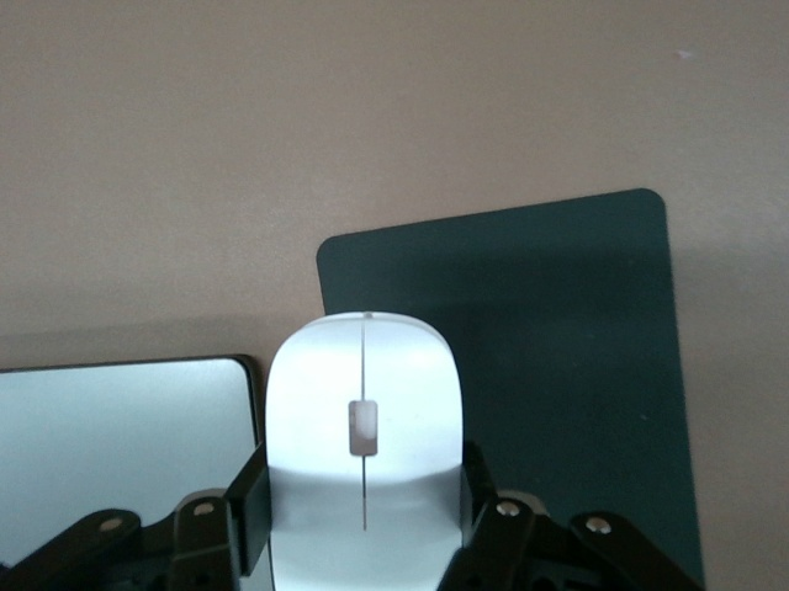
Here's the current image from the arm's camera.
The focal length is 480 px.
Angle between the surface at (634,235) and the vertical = 90 deg
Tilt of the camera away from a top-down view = 6 deg
